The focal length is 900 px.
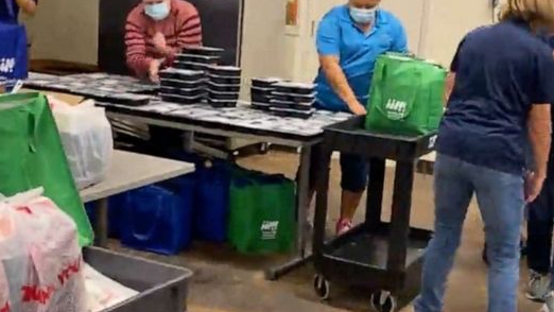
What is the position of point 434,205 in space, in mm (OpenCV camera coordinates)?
(488, 153, 2833)

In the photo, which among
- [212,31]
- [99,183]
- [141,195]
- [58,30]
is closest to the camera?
[99,183]

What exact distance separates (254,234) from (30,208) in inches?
94.4

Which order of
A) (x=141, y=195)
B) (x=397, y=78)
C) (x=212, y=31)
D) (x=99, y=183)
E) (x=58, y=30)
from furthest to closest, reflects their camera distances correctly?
(x=58, y=30)
(x=212, y=31)
(x=141, y=195)
(x=397, y=78)
(x=99, y=183)

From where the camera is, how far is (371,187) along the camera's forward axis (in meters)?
3.83

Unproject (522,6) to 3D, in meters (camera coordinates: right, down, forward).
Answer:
(0.66, -0.40, 2.46)

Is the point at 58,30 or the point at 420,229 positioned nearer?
the point at 420,229

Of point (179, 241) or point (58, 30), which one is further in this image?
point (58, 30)

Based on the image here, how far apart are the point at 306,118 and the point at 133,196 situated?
2.76 ft

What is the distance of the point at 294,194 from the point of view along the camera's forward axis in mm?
3924

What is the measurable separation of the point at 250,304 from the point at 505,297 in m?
0.98

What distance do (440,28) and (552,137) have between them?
95.0 inches

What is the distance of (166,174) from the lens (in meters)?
2.69

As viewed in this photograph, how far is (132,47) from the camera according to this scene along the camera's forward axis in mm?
4244

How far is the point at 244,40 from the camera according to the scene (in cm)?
556

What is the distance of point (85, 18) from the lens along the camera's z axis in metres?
6.58

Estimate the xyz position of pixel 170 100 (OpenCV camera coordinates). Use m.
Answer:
(-0.46, -0.24, 3.88)

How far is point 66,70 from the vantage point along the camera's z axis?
19.5ft

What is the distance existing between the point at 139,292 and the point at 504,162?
1347 mm

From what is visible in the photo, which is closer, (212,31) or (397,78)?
(397,78)

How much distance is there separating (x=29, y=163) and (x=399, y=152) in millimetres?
1663

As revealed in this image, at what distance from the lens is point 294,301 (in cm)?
340

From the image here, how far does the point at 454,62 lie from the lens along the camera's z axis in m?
2.75
